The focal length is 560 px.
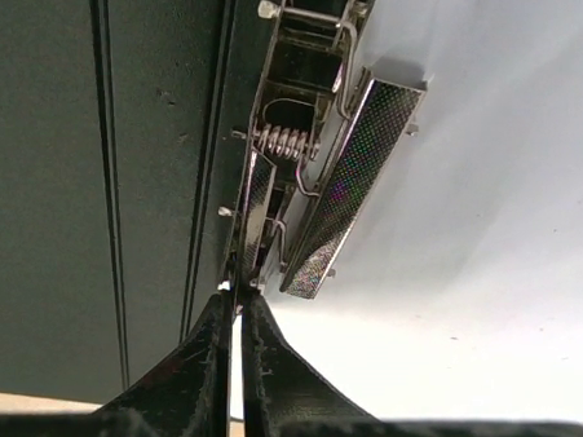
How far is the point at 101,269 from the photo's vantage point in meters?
0.147

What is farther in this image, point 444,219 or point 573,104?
point 444,219

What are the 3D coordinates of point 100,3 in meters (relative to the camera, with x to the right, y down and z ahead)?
(-0.030, -0.034, 0.086)

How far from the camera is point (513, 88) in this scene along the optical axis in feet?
0.307

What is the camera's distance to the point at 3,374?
0.692 ft

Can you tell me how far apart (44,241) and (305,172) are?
72 millimetres

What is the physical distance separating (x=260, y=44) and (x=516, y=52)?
4.0 centimetres

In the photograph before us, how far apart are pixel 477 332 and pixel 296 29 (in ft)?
0.359

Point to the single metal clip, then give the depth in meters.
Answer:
[312, 167], 0.110 meters

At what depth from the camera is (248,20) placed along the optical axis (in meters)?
0.088

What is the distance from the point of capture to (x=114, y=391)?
8.50 inches

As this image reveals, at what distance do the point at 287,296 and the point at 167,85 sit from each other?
72 mm

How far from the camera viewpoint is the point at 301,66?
9.2 cm

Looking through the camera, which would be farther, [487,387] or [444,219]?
[487,387]

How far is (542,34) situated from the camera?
85 mm

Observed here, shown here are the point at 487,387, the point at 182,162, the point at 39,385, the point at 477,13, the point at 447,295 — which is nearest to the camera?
the point at 477,13

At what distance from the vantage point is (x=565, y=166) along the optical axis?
108mm

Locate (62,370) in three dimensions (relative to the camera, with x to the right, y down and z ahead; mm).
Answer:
(-86, 57, 204)
